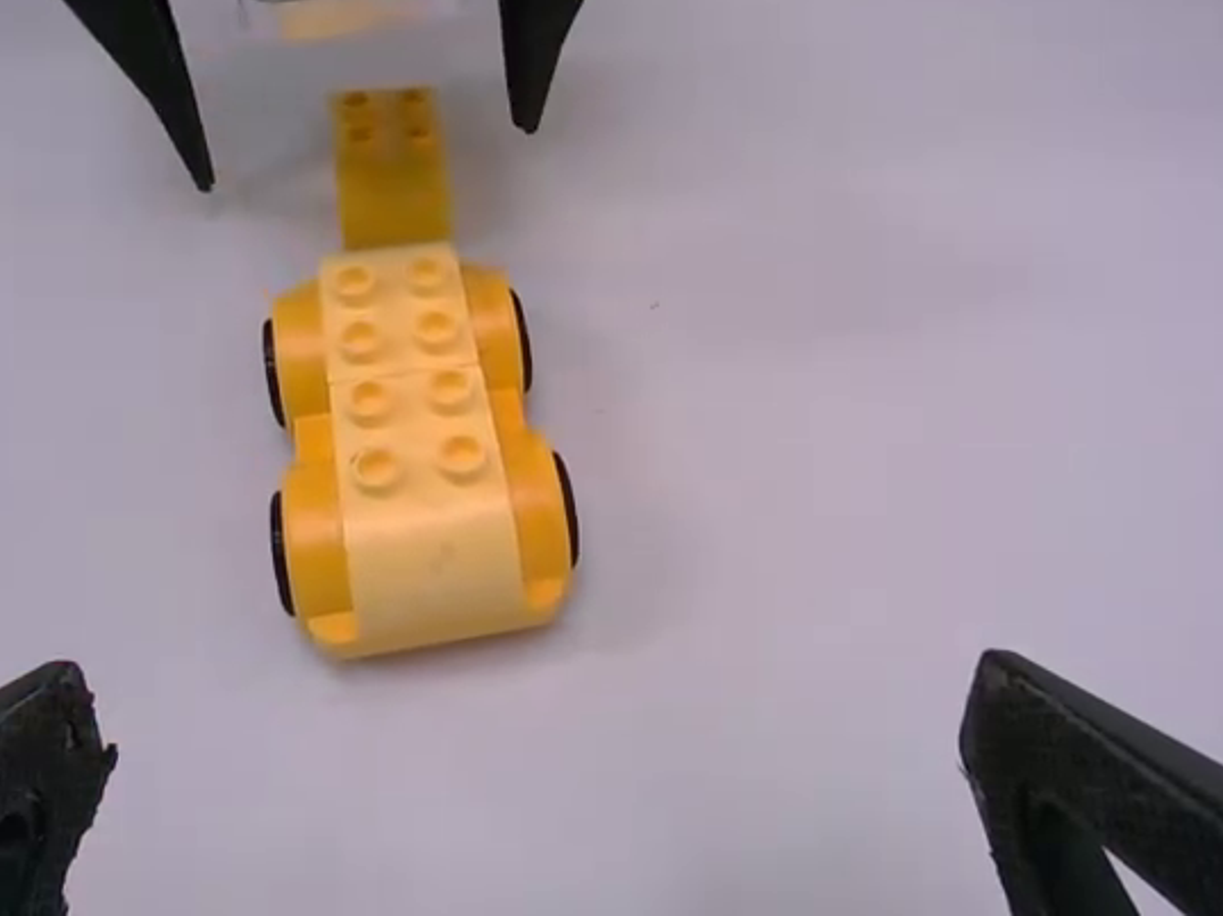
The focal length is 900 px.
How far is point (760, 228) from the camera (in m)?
0.272
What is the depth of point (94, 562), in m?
0.199
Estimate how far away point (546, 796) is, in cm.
17.4
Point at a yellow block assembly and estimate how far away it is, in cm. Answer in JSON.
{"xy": [423, 523], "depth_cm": 16.6}
